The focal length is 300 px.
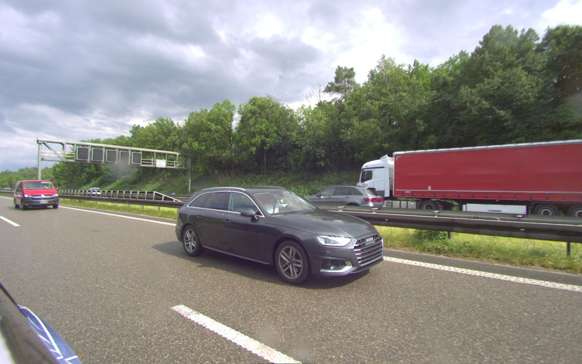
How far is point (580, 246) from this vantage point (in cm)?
596

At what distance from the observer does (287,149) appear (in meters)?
49.6

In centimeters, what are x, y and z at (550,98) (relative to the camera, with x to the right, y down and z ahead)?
(2459, -746, 2814)

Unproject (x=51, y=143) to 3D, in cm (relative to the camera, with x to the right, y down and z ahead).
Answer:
(-3253, -510, 4185)

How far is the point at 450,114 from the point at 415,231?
30751 mm

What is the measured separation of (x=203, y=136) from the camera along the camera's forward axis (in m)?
54.9

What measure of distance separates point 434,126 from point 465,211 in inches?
1173

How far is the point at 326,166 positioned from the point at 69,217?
33.2 metres

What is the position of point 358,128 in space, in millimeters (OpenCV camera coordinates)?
(9489, -6823, 40138)

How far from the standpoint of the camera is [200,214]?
19.6 ft

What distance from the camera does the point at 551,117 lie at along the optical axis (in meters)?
27.5

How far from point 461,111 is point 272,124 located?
100ft

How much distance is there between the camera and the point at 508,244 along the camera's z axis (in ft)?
19.6

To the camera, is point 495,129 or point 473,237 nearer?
point 473,237

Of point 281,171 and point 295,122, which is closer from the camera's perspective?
point 295,122

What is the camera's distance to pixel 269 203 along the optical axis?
6.96 m

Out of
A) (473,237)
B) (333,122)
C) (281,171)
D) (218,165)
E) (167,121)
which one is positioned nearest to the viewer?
(473,237)

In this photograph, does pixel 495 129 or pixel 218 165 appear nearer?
pixel 495 129

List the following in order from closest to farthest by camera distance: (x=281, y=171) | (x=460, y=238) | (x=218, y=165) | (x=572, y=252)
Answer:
(x=572, y=252), (x=460, y=238), (x=281, y=171), (x=218, y=165)

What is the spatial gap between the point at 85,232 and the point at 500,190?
19.3m

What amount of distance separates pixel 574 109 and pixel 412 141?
13760mm

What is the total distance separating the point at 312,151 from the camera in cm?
4145

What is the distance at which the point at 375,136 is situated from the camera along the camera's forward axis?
1480 inches
